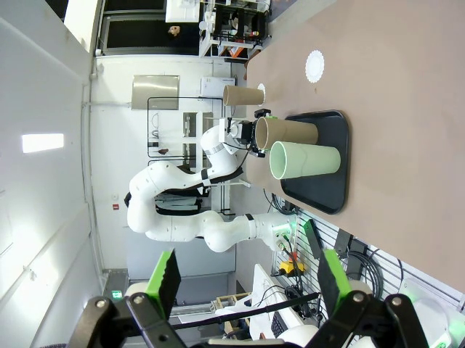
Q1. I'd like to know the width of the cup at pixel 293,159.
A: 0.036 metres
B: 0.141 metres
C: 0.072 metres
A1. C

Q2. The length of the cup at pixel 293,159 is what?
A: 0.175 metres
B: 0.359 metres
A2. A

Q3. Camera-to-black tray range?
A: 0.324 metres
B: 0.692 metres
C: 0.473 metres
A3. B

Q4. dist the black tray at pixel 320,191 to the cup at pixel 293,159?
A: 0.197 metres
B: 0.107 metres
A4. A

